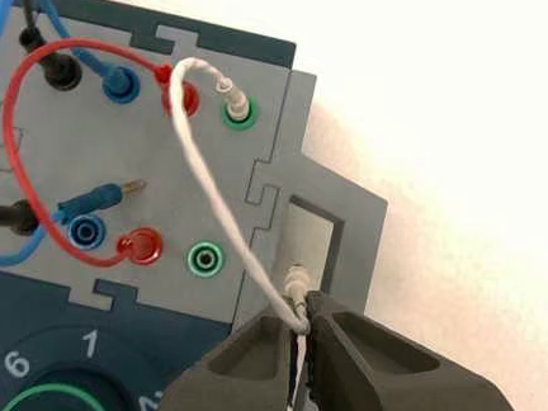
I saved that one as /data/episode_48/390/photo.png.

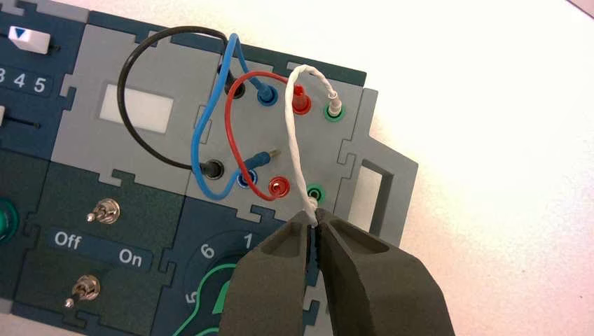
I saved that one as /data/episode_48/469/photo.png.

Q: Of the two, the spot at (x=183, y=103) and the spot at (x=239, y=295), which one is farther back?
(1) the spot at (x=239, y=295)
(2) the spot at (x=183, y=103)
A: (2)
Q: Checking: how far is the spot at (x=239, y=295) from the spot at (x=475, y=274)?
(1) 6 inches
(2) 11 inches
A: (2)
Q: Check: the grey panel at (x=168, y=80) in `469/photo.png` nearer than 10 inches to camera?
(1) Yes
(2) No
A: (1)
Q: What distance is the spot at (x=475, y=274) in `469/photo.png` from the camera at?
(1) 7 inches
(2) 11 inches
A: (2)
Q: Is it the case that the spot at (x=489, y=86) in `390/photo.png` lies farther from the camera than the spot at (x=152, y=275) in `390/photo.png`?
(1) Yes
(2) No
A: (1)
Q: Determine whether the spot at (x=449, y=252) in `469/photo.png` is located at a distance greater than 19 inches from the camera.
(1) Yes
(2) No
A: (2)
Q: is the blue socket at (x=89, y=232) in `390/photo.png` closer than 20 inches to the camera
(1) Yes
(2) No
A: (1)
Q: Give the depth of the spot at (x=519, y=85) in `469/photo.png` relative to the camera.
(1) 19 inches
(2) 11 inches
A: (2)
